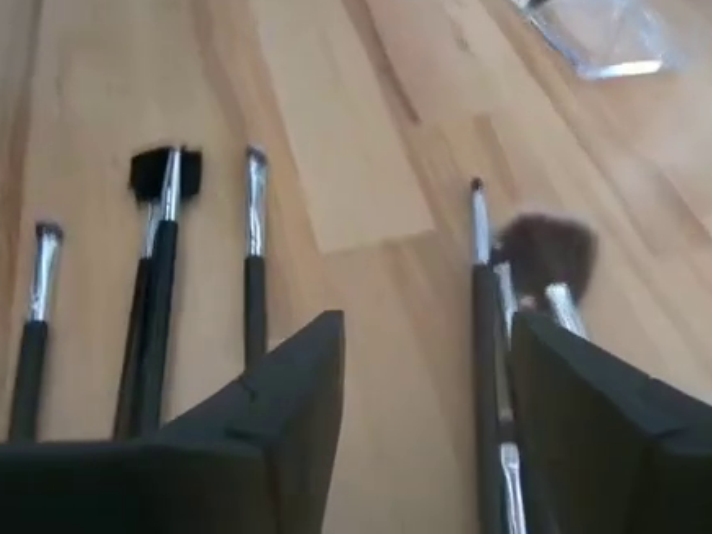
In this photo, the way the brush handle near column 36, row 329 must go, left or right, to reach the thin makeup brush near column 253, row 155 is right.
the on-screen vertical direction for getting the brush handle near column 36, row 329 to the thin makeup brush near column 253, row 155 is up
